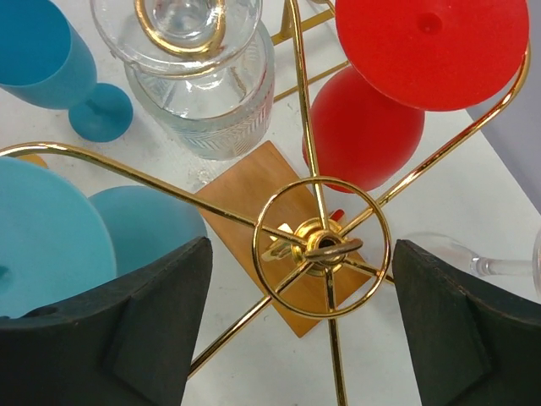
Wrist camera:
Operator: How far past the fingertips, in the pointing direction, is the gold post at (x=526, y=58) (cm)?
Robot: 5.5 cm.
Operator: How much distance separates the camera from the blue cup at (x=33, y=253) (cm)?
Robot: 11.2 cm.
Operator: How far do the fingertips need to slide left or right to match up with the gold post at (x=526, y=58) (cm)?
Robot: Right by 9.0 cm.
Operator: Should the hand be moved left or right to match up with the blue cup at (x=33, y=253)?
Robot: Left.
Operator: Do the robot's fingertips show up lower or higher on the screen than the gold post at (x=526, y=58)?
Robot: Lower.
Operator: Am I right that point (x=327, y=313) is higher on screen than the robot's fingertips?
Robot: No.
